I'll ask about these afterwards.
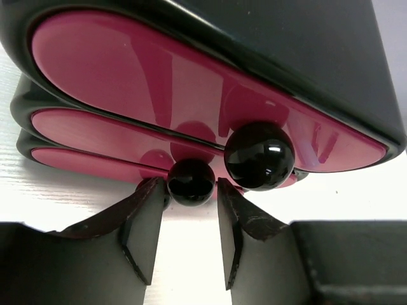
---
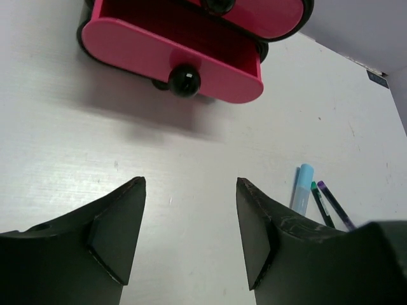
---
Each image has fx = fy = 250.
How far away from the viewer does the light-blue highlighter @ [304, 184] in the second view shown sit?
389 mm from the camera.
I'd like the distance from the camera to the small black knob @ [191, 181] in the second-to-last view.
Somewhere near 145 mm.
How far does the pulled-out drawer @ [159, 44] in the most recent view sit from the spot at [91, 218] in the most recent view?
About 169 mm apart.
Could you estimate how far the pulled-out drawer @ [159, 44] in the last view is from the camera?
209 mm, roughly.
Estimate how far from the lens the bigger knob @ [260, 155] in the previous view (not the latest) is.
I'd say 102 mm.
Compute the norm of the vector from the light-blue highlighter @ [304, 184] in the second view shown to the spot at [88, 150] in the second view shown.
314 mm
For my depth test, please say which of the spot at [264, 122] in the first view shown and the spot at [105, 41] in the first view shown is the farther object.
The spot at [264, 122] in the first view shown is farther.
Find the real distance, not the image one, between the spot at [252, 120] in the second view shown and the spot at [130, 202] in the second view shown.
I get 314 mm.
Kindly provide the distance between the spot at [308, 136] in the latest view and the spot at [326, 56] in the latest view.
Approximately 271 mm.
